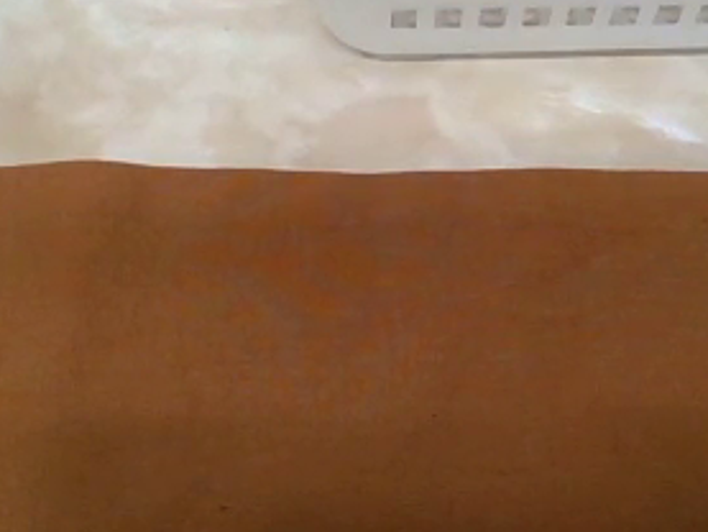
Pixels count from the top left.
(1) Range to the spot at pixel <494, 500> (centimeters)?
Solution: 17.9 centimeters.
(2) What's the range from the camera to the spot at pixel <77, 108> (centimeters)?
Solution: 24.7 centimeters.
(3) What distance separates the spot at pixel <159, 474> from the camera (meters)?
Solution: 0.184 meters.
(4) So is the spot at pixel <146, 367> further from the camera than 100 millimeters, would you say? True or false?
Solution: True.
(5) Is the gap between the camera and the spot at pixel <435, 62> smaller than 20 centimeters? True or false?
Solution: False.
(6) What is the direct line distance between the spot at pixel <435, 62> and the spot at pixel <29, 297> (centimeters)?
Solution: 11.5 centimeters.
